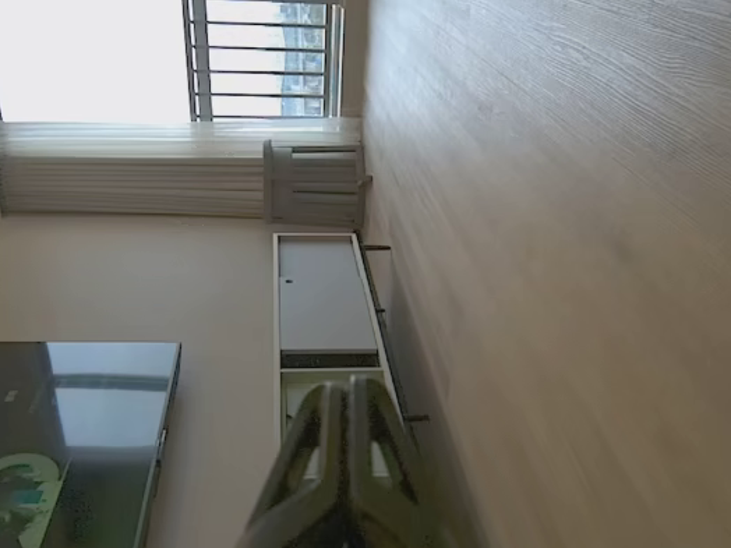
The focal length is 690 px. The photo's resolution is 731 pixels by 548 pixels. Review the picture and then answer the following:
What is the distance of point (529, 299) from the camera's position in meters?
1.407

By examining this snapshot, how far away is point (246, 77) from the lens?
12.961ft

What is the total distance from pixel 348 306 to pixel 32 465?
1.145 meters

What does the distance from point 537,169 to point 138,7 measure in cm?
312.8

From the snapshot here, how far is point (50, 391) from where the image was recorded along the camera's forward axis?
8.062 ft

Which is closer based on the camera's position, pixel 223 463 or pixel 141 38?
pixel 223 463

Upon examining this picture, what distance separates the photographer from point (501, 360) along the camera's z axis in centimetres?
160.6

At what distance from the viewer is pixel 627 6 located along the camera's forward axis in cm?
99.4

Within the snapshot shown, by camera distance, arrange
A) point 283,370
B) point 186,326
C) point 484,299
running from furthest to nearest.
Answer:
1. point 186,326
2. point 283,370
3. point 484,299

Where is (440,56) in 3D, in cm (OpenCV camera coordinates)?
(22.7, -66.4, 212.8)

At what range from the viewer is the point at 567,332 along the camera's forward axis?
48.66 inches

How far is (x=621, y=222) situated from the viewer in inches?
40.37

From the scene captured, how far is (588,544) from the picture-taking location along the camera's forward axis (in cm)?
116.0

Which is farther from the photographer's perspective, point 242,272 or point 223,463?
point 242,272

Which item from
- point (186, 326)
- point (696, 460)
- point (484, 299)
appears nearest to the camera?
point (696, 460)

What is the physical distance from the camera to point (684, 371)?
0.870 metres

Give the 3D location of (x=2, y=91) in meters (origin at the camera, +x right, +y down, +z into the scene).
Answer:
(-2.100, -1.058, 3.917)

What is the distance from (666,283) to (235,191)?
3.121 meters

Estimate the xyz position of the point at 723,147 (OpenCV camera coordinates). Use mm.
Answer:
(401, -142, 787)

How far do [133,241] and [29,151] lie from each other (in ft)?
2.490

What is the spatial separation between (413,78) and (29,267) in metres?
2.176

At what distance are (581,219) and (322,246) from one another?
69.41 inches

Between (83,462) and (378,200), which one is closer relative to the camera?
(83,462)
